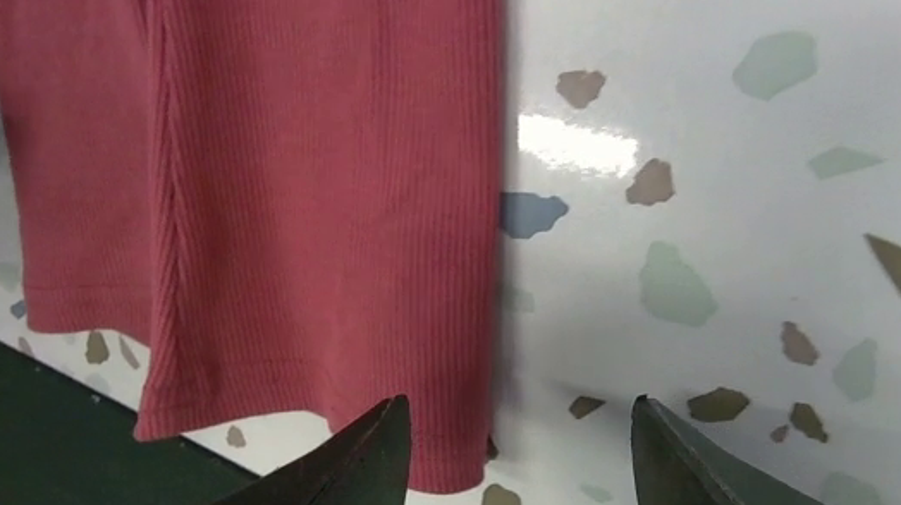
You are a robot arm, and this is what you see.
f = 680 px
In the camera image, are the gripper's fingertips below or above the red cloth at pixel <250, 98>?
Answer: The gripper's fingertips appear below the red cloth at pixel <250, 98> in the camera image.
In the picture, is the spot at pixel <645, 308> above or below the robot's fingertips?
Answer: In the picture, the spot at pixel <645, 308> is above the robot's fingertips.
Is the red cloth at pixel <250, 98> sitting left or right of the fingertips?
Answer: That's left.
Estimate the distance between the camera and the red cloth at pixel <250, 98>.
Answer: 165 millimetres, roughly.
